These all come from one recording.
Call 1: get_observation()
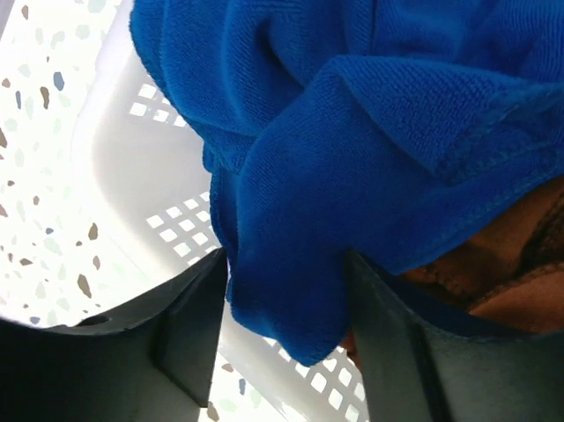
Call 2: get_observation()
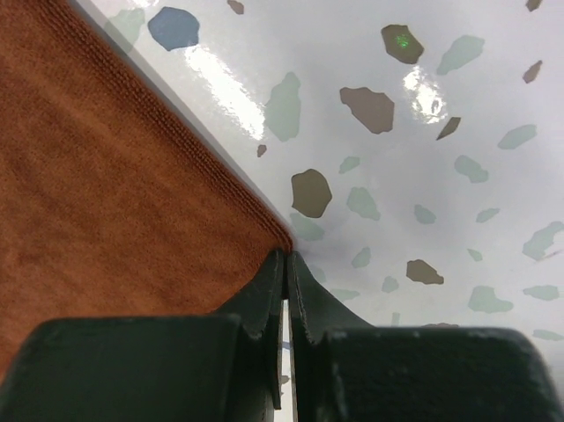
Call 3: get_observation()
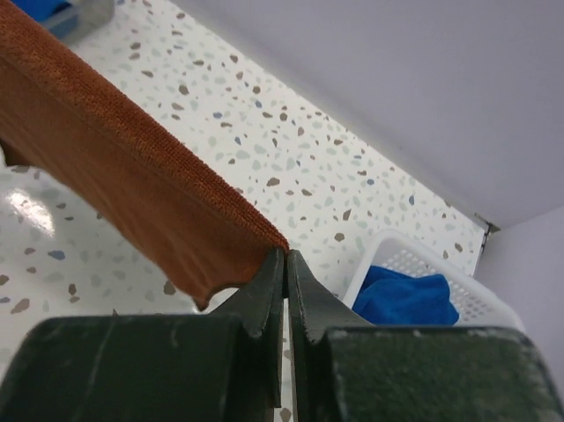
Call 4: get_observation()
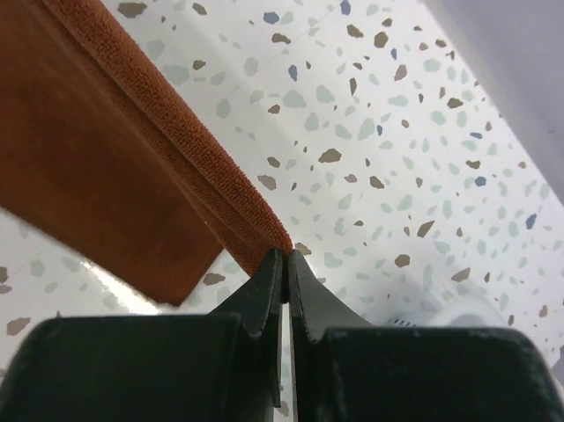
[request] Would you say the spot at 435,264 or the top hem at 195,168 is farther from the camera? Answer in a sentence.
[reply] I'd go with the spot at 435,264.
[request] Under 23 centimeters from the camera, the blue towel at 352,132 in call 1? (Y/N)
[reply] Y
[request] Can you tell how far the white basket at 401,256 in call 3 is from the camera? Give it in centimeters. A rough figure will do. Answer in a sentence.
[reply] The camera is 50 centimeters from the white basket at 401,256 in call 3.
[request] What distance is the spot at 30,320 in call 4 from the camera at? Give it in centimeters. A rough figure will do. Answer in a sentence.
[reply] The camera is 30 centimeters from the spot at 30,320 in call 4.
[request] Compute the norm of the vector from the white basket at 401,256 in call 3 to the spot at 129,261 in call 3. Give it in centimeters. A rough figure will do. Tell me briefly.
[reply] About 37 centimeters, straight-line.
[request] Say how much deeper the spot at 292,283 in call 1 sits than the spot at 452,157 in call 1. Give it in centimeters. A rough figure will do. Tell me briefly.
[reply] About 3 centimeters further away.
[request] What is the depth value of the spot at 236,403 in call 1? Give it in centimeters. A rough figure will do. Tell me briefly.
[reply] About 30 centimeters.
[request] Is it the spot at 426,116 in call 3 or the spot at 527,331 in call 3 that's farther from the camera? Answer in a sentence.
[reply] It's the spot at 426,116 in call 3.
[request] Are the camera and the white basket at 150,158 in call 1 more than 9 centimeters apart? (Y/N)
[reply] Y
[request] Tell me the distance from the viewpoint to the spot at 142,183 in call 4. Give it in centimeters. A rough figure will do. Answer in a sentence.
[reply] The depth is 30 centimeters.
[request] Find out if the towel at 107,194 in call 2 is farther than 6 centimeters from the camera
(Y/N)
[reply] Y
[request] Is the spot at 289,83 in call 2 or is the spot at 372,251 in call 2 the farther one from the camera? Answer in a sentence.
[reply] The spot at 372,251 in call 2 is deeper.
